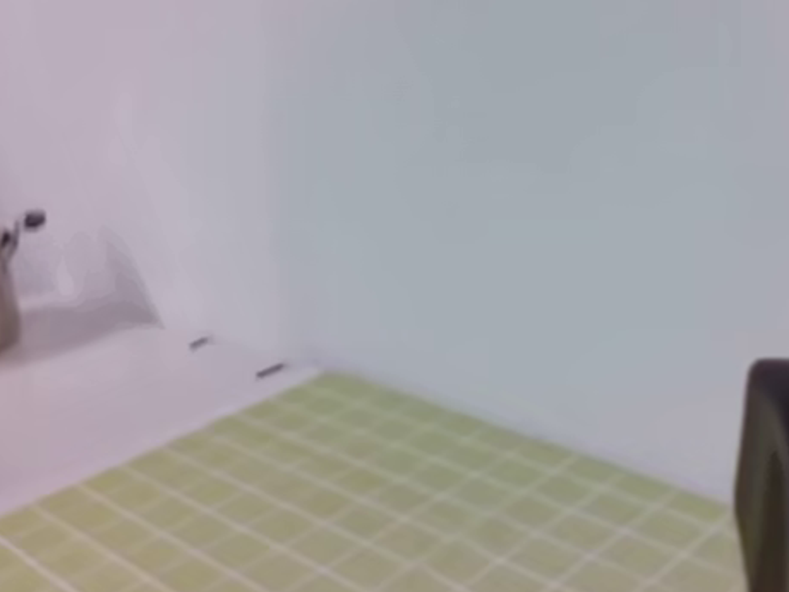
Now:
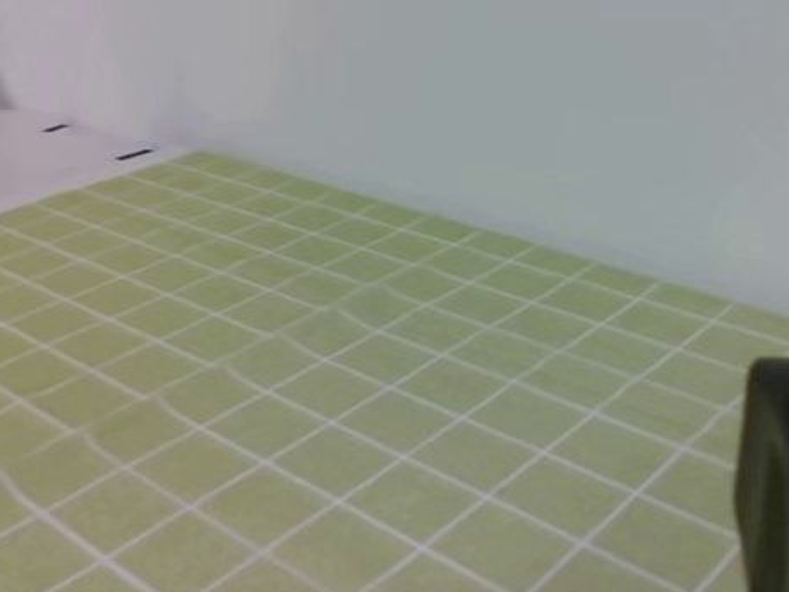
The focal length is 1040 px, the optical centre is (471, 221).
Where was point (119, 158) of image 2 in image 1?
[259, 375]
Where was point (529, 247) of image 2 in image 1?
[617, 473]
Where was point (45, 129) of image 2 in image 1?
[190, 344]
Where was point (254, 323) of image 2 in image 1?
[396, 552]
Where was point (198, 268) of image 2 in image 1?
[343, 496]
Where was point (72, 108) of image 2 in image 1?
[214, 326]
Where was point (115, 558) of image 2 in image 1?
out of view
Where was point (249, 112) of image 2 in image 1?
[372, 341]
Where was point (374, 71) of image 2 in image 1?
[480, 316]
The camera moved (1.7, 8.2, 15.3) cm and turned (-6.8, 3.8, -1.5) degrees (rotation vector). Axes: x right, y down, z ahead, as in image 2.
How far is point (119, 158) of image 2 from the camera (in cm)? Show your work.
Match in image 1: (259, 375)
Lens distortion: small
Without the rotation = (259, 375) rotated by (6.8, -3.8, 1.5) degrees = (186, 245)
Parallax in y = 245 − 158 = 87 px
Pixels from centre = 245 − 221 = 24 px
Depth = (focal length × move down − pixels from centre × move ahead) / parallax = (1040 × 8.2 − 24 × 15.3) / 87 = (8528 − 367.2) / 87 = 8160.8 / 87 = 93.8 cm
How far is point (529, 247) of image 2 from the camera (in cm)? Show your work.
Match in image 1: (617, 473)
Lens distortion: small
Without the rotation = (617, 473) rotated by (6.8, -3.8, 1.5) degrees = (540, 347)
Parallax in y = 347 − 247 = 100 px
Pixels from centre = 347 − 221 = 126 px
Depth = (focal length × move down − pixels from centre × move ahead) / parallax = (1040 × 8.2 − 126 × 15.3) / 100 = (8528 − 1927.8) / 100 = 6600.2 / 100 = 66.0 cm
